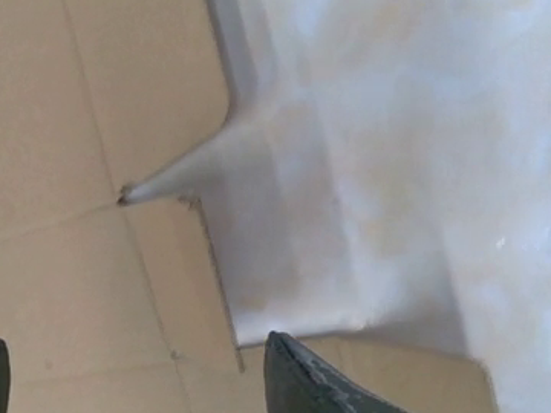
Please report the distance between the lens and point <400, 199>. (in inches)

Depth: 8.2 inches.

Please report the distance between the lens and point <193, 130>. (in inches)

Depth: 8.9 inches.

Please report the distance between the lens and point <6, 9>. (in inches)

Depth: 9.6 inches.

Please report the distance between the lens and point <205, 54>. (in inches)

Depth: 8.7 inches.

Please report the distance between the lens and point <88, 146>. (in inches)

Depth: 9.4 inches.

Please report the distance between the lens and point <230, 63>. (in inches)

Depth: 8.6 inches.

